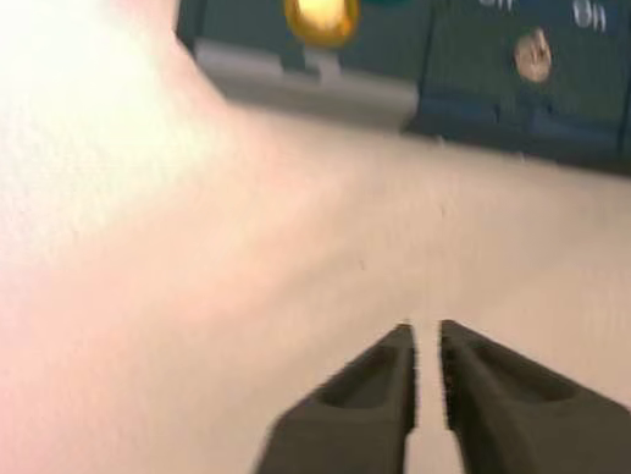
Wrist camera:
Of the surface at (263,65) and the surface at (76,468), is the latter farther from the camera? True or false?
true

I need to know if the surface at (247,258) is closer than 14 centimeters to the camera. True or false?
false

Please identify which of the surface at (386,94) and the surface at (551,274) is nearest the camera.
Should be the surface at (386,94).

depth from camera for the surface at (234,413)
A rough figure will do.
34 centimeters, roughly.

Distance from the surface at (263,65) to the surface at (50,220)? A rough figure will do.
Estimated: 17 centimeters.

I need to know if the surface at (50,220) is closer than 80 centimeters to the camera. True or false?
true

